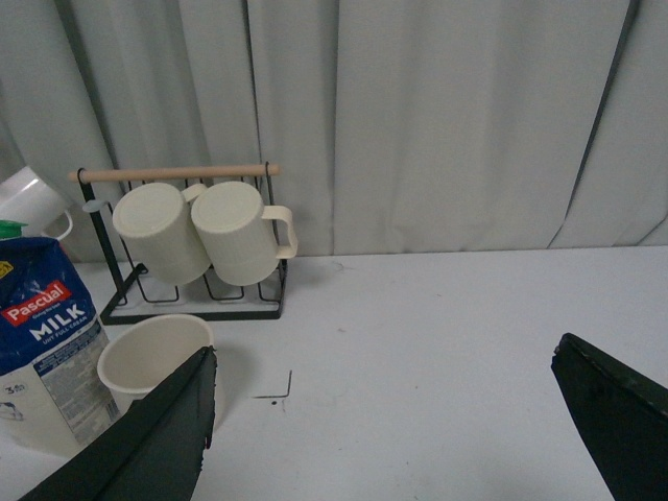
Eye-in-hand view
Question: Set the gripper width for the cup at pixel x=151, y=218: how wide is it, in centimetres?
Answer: About 7.0 centimetres.

